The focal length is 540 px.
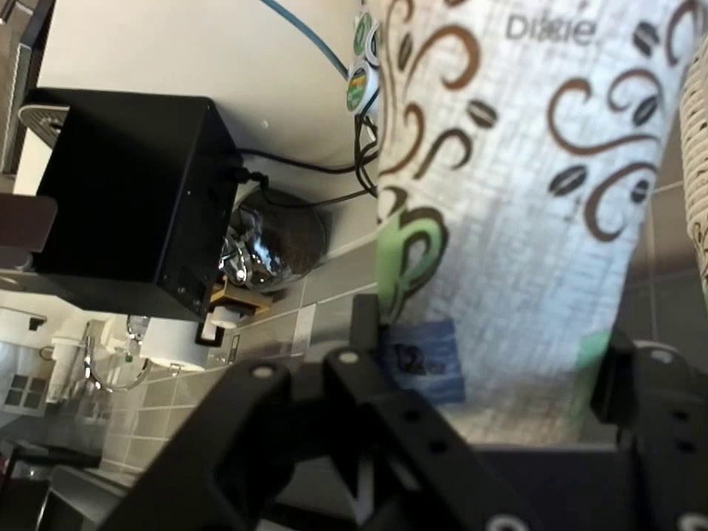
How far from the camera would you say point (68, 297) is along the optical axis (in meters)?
0.943

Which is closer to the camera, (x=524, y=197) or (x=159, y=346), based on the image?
(x=524, y=197)

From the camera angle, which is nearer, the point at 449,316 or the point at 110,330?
the point at 449,316

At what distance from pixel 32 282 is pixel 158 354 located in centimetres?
66.6

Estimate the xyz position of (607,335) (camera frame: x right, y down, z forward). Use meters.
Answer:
(0.060, 0.017, 0.126)

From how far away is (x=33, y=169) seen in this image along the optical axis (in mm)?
1085

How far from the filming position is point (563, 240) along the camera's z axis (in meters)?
0.113

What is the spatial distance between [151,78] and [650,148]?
0.886 m

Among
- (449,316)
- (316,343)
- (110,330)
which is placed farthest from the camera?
(110,330)

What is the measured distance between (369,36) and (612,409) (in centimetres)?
46.0

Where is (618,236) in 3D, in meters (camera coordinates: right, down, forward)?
(0.056, -0.006, 0.114)

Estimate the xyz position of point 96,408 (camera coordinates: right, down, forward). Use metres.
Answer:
(-1.357, 0.753, 2.895)

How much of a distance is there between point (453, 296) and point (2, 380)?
4.629 meters

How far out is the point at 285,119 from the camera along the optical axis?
93.0cm

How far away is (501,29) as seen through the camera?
0.102 metres

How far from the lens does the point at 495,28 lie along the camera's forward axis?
0.337 ft

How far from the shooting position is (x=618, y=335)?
5.30 inches

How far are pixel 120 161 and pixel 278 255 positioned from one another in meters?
0.432

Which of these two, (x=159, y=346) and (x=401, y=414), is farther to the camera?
(x=159, y=346)

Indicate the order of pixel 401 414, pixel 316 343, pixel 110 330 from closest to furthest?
pixel 401 414 → pixel 316 343 → pixel 110 330

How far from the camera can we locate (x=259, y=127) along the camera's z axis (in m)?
0.965

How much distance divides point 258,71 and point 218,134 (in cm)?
18.4

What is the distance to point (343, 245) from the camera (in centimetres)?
118.1
